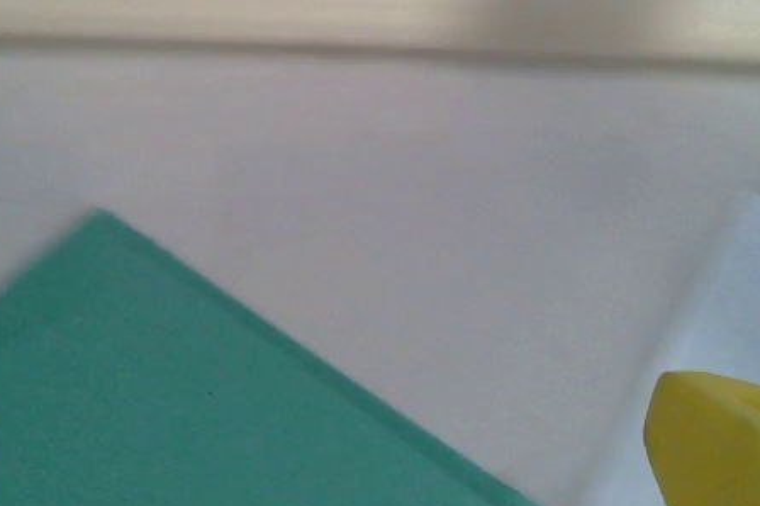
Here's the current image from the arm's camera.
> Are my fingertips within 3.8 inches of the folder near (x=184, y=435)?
no
